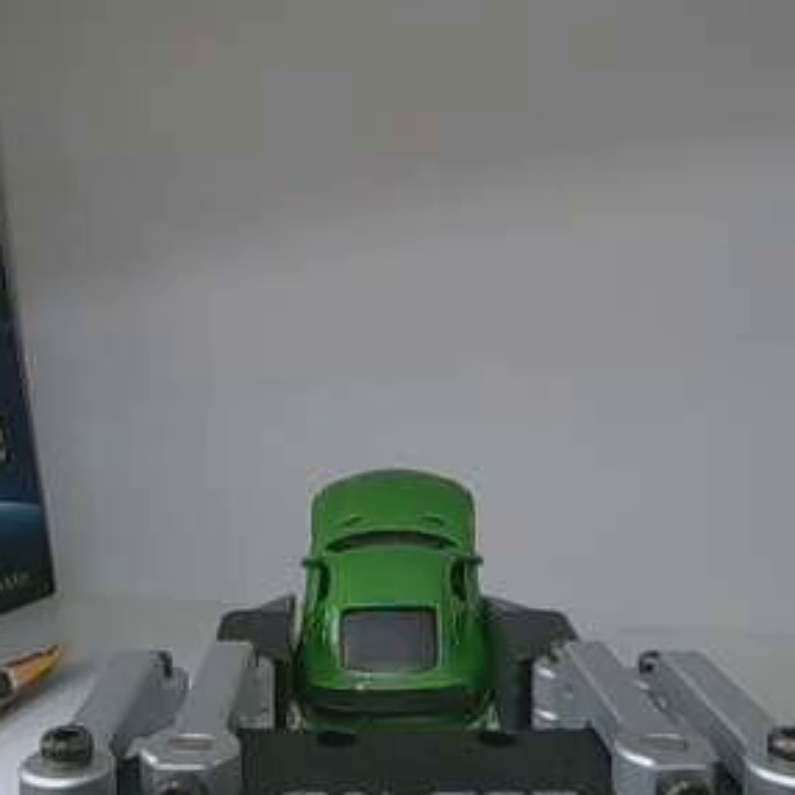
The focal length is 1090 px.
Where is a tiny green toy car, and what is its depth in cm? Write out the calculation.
Position in the image: (390, 654)
Edge pixels: (307, 597), (479, 597)
Size in pixels = 479 − 307 = 172 px
Physical size ≈ 3.0 cm
Distance = focal length × physical size / size in pixels = 1090 × 3.0 / 172 = 19.0 cm
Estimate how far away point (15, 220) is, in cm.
54.3
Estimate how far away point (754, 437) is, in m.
0.346
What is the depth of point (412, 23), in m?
0.388
